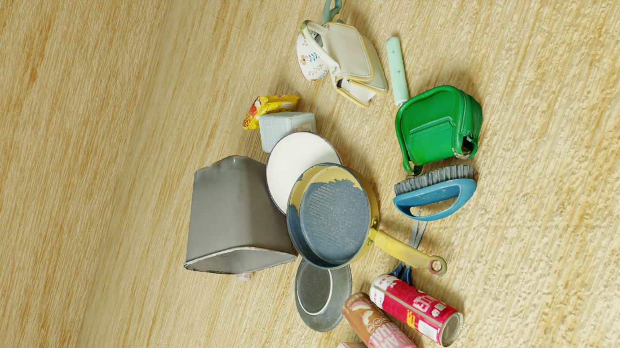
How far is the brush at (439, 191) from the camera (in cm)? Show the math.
Edges: (396, 207), (475, 182)
Real size parallel to the image plane ~ 12.7 cm
Apparent size = sqrt((475 - 396)**2 + (207 - 182)**2) = 83 px
Focal length ~ 440 px
Depth = focal length * real size / apparent size = 440 * 12.7 / 83 = 67.3 cm
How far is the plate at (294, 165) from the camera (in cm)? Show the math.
Edges: (271, 197), (330, 143)
Real size parallel to the image plane ~ 16.7 cm
Apparent size = sqrt((330 - 271)**2 + (197 - 143)**2) = 80 px
Depth = focal length * real size / apparent size = 440 * 16.7 / 80 = 91.8 cm
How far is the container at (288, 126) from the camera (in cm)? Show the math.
Edges: (259, 132), (316, 132)
Real size parallel to the image plane ~ 12.9 cm
Apparent size = 316 - 259 = 57 px
Depth = focal length * real size / apparent size = 440 * 12.9 / 57 = 99.6 cm
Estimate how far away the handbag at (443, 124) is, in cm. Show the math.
Edges: (420, 93), (420, 173)
Real size parallel to the image plane ~ 12.3 cm
Apparent size = 173 - 93 = 80 px
Depth = focal length * real size / apparent size = 440 * 12.3 / 80 = 67.7 cm
